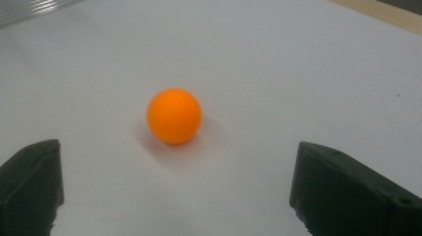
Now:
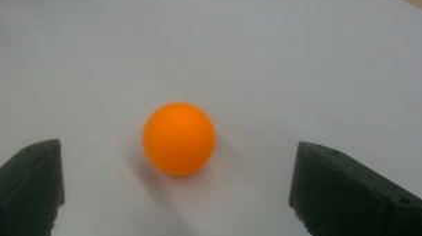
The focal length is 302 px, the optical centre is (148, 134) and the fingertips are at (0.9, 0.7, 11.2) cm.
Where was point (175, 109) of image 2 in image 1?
[171, 93]
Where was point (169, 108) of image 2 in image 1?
[167, 93]
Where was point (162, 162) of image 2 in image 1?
[161, 134]
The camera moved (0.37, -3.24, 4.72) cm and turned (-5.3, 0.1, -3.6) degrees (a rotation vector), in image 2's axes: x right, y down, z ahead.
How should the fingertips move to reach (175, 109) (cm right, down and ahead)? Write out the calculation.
In image 1: (171, 93)
Lens distortion: small
With the camera's turn undone = (171, 93) rotated by (5.3, -0.1, 3.6) degrees = (174, 66)
Shift in y = 66 − 109 = -43 px
Pixels from centre = 66 − 134 = -68 px
Depth = (focal length × move down − pixels from centre × move ahead) / shift = (302 × (-3.24) − (-68) × 4.72) / (-43) = (-978.48 − (-320.96)) / (-43) = -657.52 / (-43) = 15.3 cm
Right of the camera = (x − centre x) × depth / focal length = (175 − 148) × 15.3 / 302 = 1.4 cm
Down from the camera = (y − centre y) × depth / focal length = (109 − 134) × 15.3 / 302 = -1.3 cm
Offset = (right, down, depth) − fingertips = (1.4, -1.3, 15.3) − (0.9, 0.7, 11.2) = (0.5, -2.0, 4.1) cm
Between the fingers? no
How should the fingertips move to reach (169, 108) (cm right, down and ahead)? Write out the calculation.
In image 1: (167, 93)
Lens distortion: small
With the camera's turn undone = (167, 93) rotated by (5.3, -0.1, 3.6) degrees = (170, 65)
Shift in y = 65 − 108 = -43 px
Pixels from centre = 65 − 134 = -69 px
Depth = (focal length × move down − pixels from centre × move ahead) / shift = (302 × (-3.24) − (-69) × 4.72) / (-43) = (-978.48 − (-325.68)) / (-43) = -652.8 / (-43) = 15.2 cm
Right of the camera = (x − centre x) × depth / focal length = (169 − 148) × 15.2 / 302 = 1.1 cm
Down from the camera = (y − centre y) × depth / focal length = (108 − 134) × 15.2 / 302 = -1.3 cm
Offset = (right, down, depth) − fingertips = (1.1, -1.3, 15.2) − (0.9, 0.7, 11.2) = (0.2, -2.0, 4.0) cm
Between the fingers? no
